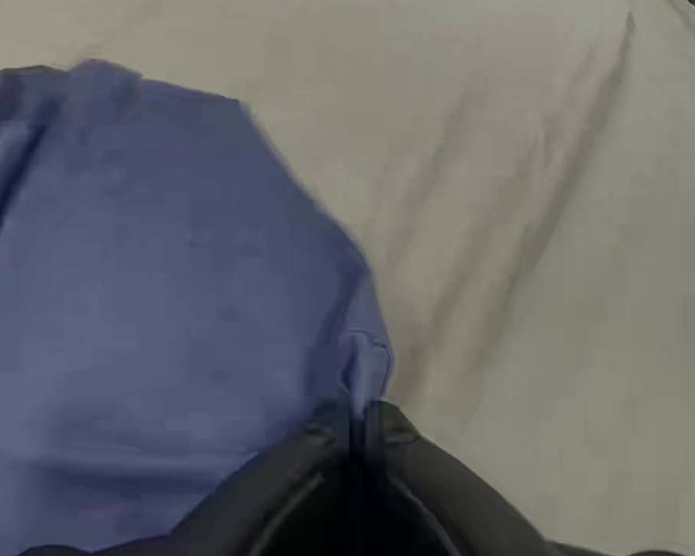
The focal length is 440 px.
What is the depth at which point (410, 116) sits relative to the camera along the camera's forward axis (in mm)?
212

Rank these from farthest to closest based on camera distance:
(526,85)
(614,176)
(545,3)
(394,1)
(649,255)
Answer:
(545,3) → (394,1) → (526,85) → (614,176) → (649,255)

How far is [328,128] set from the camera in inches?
8.00

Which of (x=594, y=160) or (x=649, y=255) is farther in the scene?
(x=594, y=160)

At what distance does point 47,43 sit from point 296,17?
0.550ft

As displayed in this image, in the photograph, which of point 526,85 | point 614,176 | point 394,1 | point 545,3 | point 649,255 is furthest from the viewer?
point 545,3

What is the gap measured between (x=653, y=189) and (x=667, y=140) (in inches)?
2.78

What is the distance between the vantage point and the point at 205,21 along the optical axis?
23.1 centimetres

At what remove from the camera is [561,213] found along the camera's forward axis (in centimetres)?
19.9

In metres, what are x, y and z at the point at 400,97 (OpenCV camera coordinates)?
(0.028, -0.096, 0.218)

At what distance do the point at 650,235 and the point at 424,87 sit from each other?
0.152m

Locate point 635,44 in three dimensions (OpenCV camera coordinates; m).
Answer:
(0.289, -0.224, 0.327)

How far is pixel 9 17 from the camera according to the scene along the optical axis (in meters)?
0.220

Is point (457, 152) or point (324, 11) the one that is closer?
point (457, 152)

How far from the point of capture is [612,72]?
0.281 meters

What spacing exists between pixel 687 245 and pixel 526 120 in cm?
12.2

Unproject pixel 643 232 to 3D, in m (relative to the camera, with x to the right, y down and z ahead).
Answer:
(0.160, -0.020, 0.199)

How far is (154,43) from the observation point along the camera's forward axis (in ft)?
0.709

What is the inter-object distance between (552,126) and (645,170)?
69mm

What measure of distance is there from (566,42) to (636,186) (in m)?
0.161

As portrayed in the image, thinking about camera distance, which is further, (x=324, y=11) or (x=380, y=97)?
(x=324, y=11)

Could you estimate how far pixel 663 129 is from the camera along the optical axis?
0.829ft

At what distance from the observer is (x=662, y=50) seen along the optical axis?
0.340 metres
